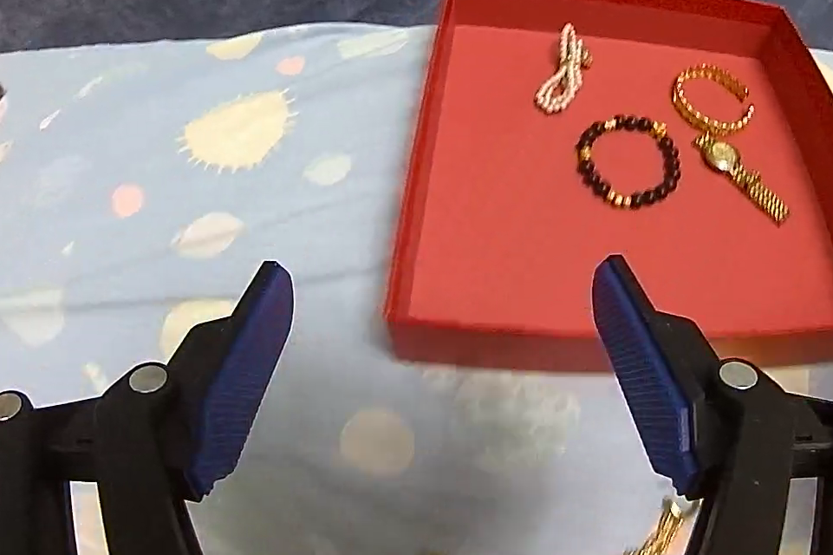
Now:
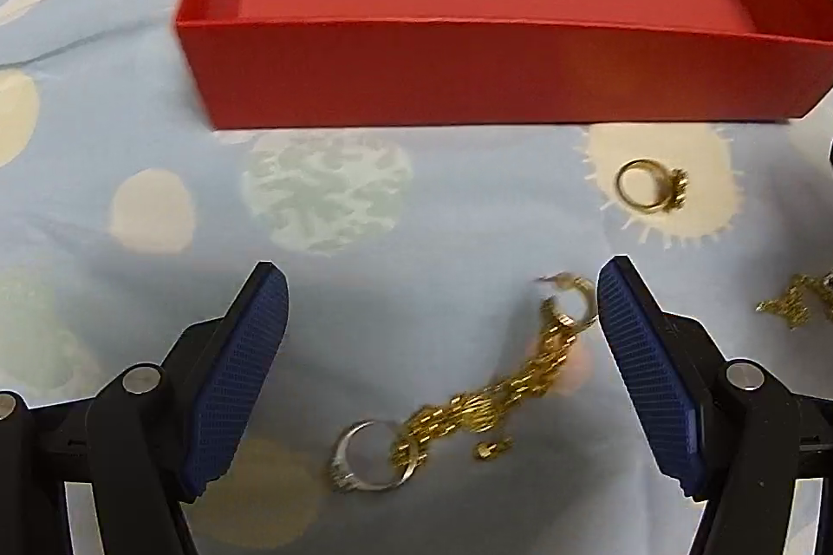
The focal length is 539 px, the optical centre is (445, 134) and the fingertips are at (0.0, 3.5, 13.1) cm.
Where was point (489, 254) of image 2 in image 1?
[628, 469]
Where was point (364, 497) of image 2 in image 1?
out of view
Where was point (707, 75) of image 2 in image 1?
[801, 340]
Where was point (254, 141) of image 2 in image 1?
[457, 388]
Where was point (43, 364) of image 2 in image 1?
[287, 549]
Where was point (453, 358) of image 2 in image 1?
[600, 539]
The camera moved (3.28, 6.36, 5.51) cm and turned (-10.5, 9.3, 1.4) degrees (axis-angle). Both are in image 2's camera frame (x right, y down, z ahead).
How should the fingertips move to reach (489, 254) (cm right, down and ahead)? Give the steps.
Same point in image 1: (628, 469)
Lens distortion: too large to triangulate
Depth by eye ≈ 15.4 cm
Right of the camera = (x − centre x) × depth / focal length = (489 − 445) × 15.4 / 539 = 1.3 cm
Down from the camera = (y − centre y) × depth / focal length = (254 − 134) × 15.4 / 539 = 3.4 cm
From the fingertips = (right, down, depth) − fingertips = (1.3, 3.4, 15.4) − (0.0, 3.5, 13.1) = (1.3, -0.1, 2.3) cm
Between the fingers? no
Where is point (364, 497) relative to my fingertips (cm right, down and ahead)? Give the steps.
Same point in image 1: out of view, so can't triangulate
Depth by eye ≈ 11.2 cm
Right of the camera ≈ -2.0 cm
Down from the camera ≈ 9.1 cm
From the fingertips = (right, down, depth) − fingertips = (-2.0, 9.1, 11.2) − (0.0, 3.5, 13.1) = (-2.0, 5.6, -1.9) cm
Between the fingers? no
